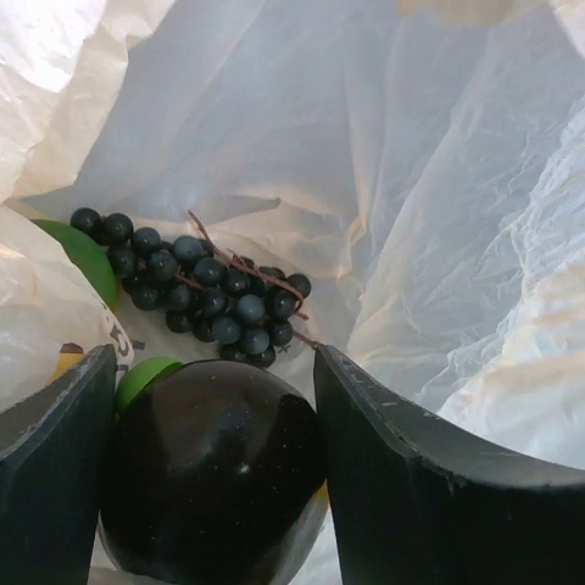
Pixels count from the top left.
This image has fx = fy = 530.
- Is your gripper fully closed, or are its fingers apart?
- Fingers apart, around a dark object
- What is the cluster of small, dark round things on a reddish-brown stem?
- It is a bunch of dark grapes.
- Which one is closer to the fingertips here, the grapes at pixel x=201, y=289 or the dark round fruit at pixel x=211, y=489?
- The dark round fruit
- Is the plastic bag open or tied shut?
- Open
